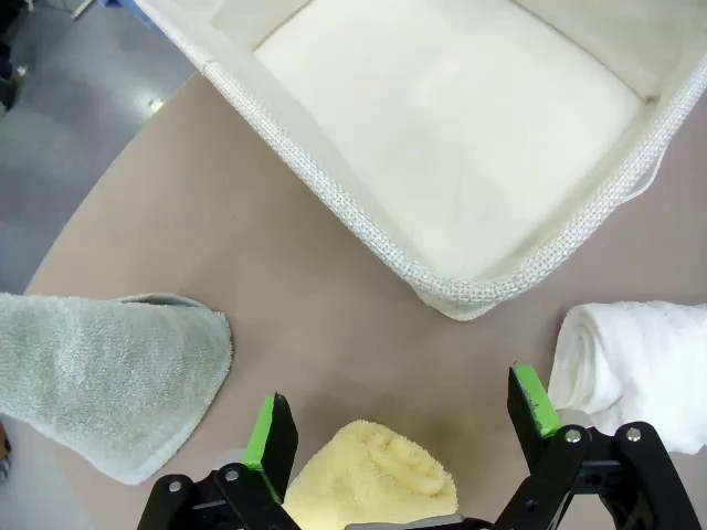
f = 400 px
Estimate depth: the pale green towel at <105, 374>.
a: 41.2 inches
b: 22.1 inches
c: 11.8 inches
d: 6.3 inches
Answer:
d
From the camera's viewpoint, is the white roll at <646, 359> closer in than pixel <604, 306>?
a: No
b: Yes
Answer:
b
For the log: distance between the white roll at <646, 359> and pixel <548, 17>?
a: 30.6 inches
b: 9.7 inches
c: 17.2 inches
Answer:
b
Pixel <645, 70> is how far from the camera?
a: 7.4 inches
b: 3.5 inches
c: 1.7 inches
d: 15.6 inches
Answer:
a
